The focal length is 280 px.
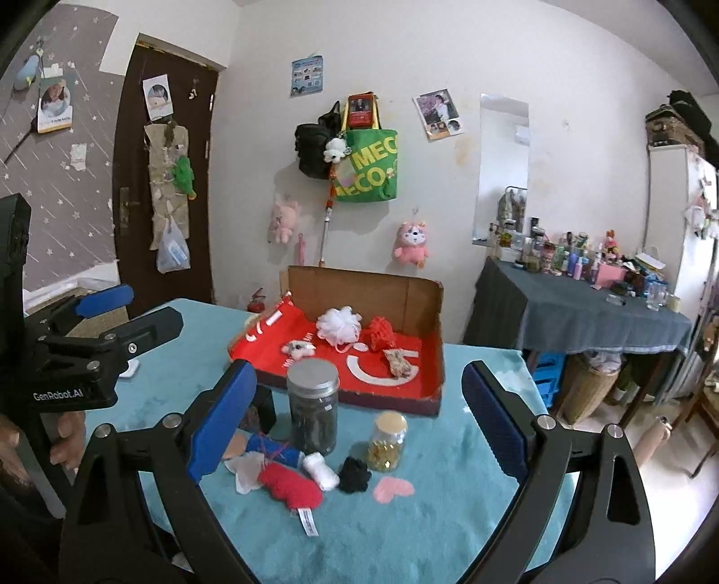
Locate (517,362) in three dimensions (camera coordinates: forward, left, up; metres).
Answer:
(0.508, -0.345, -0.163)

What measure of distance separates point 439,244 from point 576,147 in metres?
1.079

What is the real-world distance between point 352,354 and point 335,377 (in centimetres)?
26.1

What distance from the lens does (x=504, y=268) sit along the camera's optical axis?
1.161 m

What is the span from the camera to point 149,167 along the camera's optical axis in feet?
3.680

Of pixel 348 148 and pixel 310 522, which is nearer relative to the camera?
pixel 310 522

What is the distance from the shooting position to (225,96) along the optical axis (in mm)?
1453

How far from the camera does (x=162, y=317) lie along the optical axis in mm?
125

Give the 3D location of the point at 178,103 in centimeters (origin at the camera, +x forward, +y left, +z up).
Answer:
(117.9, 111.4, 114.5)

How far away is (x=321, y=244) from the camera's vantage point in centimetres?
162.8

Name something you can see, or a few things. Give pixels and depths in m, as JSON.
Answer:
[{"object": "white puff", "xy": [339, 326], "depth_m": 0.549}, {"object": "pink heart", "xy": [393, 490], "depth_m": 0.260}, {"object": "tall dark jar", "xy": [312, 409], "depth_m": 0.276}, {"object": "red puff", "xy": [382, 333], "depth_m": 0.544}, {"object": "little gold jar", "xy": [388, 443], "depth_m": 0.271}, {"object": "red fuzzy toy", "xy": [292, 488], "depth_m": 0.231}]

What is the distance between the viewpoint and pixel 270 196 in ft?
5.288

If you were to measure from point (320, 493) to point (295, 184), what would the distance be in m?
1.589

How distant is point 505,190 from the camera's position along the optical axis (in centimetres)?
128.7

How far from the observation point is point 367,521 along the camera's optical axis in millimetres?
219

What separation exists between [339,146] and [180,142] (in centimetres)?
103.1

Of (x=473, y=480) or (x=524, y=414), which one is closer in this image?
(x=524, y=414)

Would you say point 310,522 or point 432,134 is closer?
point 310,522
